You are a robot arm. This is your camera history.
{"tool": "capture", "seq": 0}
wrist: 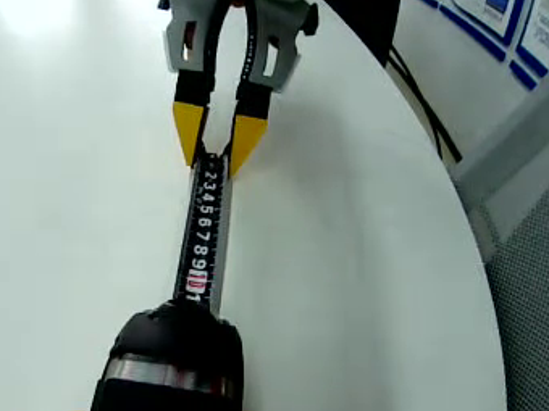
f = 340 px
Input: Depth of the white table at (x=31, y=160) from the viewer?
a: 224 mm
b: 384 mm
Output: a
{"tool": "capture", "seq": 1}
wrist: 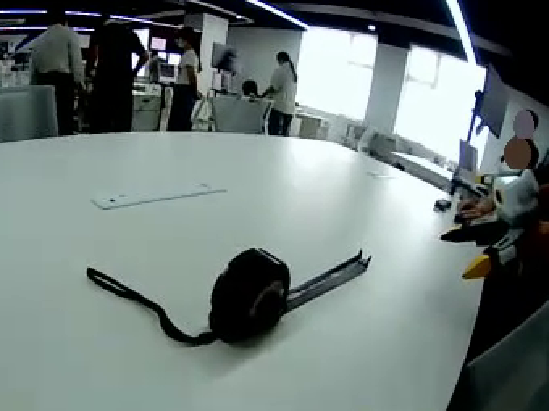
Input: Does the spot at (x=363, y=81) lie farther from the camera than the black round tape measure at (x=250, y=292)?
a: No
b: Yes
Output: b
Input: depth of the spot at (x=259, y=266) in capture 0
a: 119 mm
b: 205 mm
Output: b
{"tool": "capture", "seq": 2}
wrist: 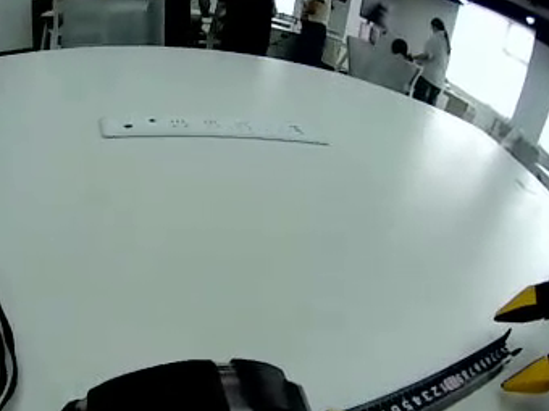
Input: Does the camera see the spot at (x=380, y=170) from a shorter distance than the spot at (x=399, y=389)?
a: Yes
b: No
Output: b
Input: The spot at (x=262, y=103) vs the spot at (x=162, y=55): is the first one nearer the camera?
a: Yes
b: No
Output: a
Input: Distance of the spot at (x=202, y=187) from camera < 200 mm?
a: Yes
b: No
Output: b
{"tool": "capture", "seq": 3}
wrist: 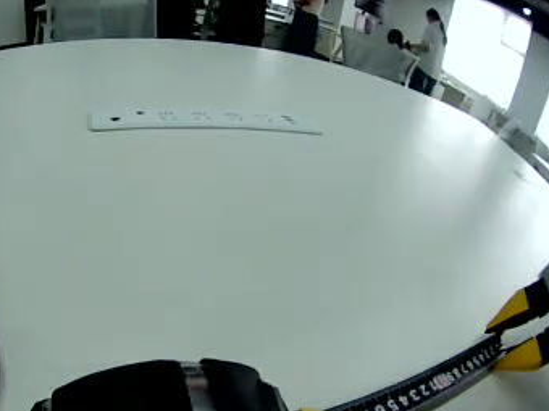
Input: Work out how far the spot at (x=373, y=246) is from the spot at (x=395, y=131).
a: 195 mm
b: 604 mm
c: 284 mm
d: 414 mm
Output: d
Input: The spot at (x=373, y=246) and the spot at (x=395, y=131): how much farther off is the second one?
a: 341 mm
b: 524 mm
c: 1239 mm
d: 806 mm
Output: a
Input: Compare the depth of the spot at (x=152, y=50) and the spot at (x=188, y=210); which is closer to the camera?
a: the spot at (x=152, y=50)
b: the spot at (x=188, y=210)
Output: b
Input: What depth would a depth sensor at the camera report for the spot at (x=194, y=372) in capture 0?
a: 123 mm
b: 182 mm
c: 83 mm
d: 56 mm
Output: c
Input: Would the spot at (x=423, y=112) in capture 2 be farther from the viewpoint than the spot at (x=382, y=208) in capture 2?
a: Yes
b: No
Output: a
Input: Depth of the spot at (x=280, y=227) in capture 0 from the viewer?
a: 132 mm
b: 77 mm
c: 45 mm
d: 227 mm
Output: d
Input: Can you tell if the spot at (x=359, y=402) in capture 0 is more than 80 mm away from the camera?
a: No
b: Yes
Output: b
